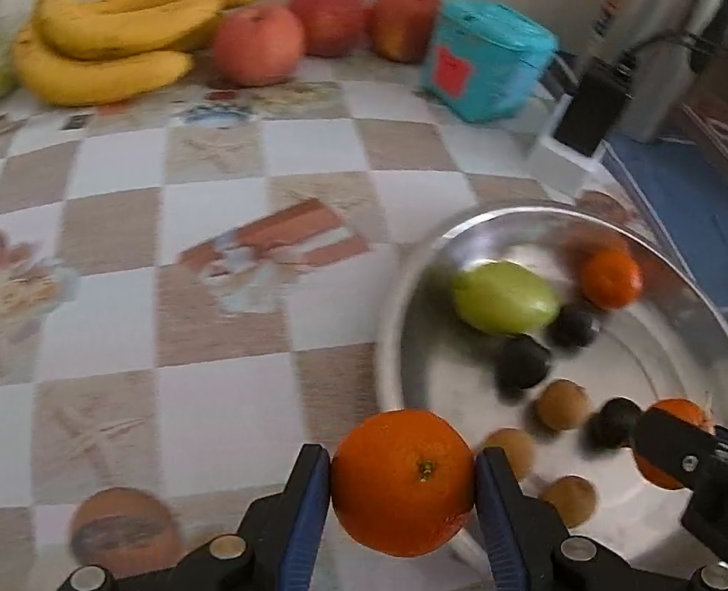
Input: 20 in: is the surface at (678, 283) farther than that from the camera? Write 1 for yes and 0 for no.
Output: 0
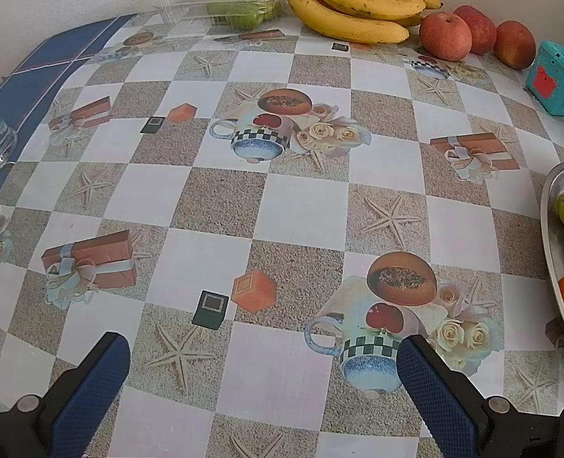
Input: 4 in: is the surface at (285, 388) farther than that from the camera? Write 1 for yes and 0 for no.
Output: 1
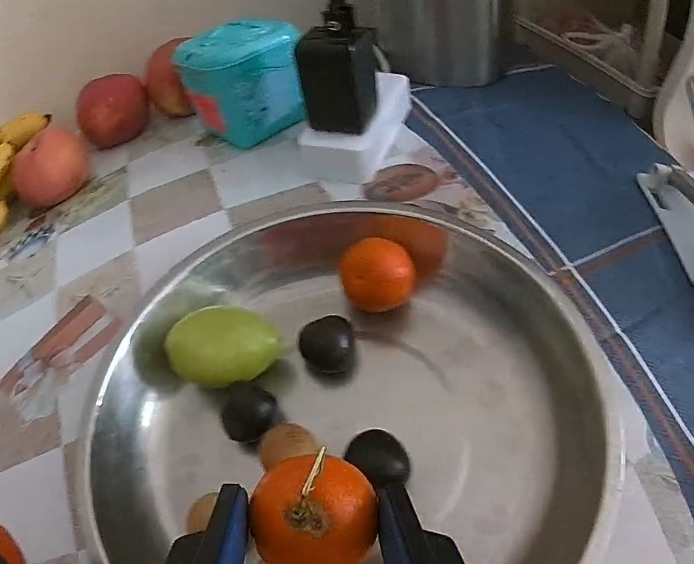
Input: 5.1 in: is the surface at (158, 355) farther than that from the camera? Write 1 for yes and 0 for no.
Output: 1
